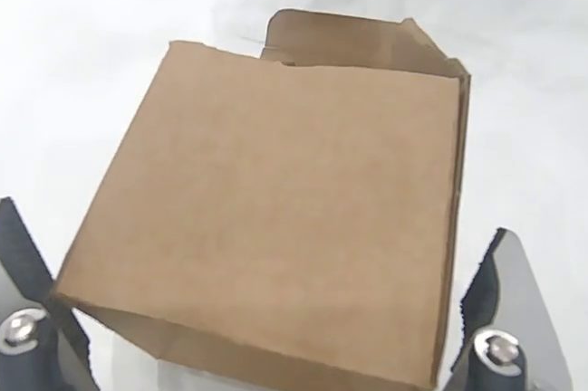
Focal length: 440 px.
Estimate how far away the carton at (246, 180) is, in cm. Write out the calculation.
True size ≈ 8.0 cm
Edges: (119, 148), (455, 234)
Size in pixels = √((455 − 119)² + (234 − 148)²) = 347 px
Depth = focal length × true size / size in pixels = 440 × 8.0 / 347 = 10.1 cm
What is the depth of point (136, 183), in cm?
10.0
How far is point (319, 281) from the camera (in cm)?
8.6
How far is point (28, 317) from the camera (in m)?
0.081
